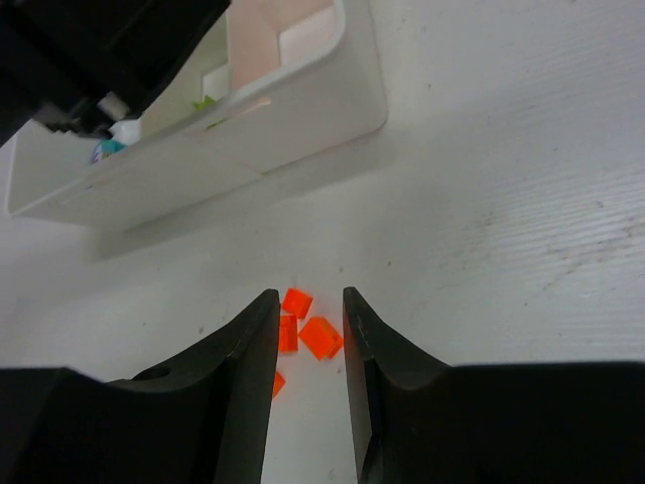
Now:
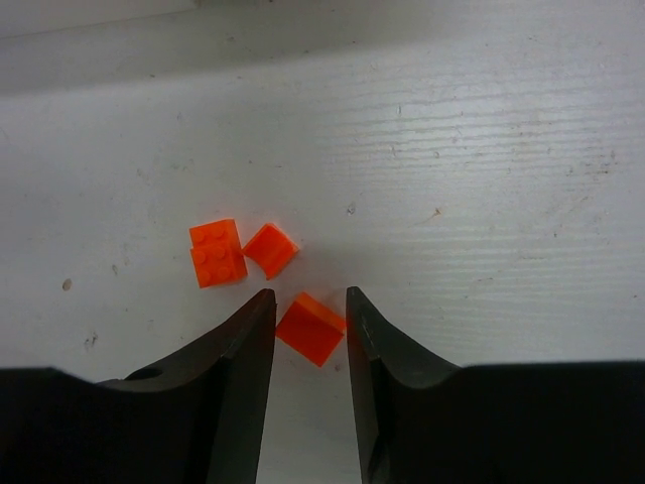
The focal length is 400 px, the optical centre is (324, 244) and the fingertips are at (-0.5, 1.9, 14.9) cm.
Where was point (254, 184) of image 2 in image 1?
[291, 261]
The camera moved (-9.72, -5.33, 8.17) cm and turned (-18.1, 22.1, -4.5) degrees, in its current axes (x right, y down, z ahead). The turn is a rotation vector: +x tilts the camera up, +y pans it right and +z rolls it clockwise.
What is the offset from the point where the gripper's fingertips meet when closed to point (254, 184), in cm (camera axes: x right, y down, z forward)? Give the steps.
In image 1: (291, 261)
Lens distortion: small
With the camera's turn undone = (291, 261) rotated by (18.1, -22.1, 4.5) degrees = (119, 114)
Shift in x = 119 − 254 = -135 px
Pixels from centre = 119 − 324 = -205 px
Depth = (focal length × move right − pixels from centre × move ahead) / shift = (400 × (-9.72) − (-205) × 8.17) / (-135) = (-3888 − (-1674.85)) / (-135) = -2213.15 / (-135) = 16.4 cm
Right of the camera = (x − centre x) × depth / focal length = (254 − 324) × 16.4 / 400 = -2.9 cm
Down from the camera = (y − centre y) × depth / focal length = (184 − 244) × 16.4 / 400 = -2.5 cm
Offset = (right, down, depth) − fingertips = (-2.9, -2.5, 16.4) − (-0.5, 1.9, 14.9) = (-2.4, -4.4, 1.5) cm
If I closed now, would that point be between the fingertips? no
